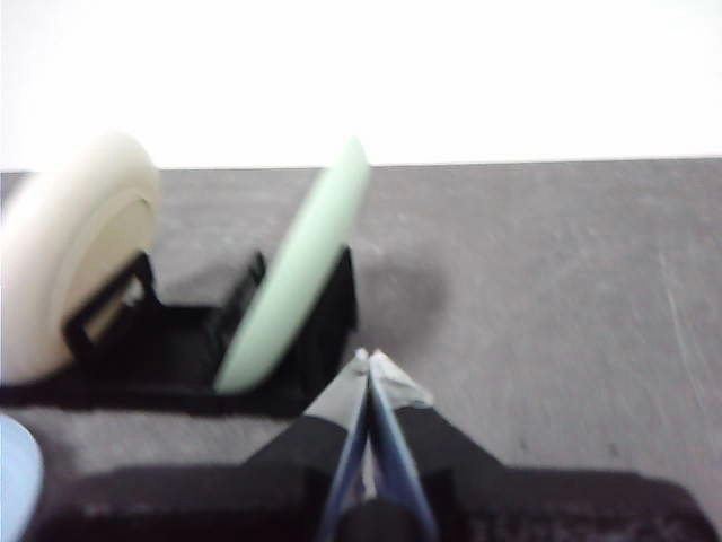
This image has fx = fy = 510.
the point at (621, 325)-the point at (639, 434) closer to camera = the point at (639, 434)
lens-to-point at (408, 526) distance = 7.9 centimetres
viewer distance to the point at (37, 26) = 75.1 centimetres
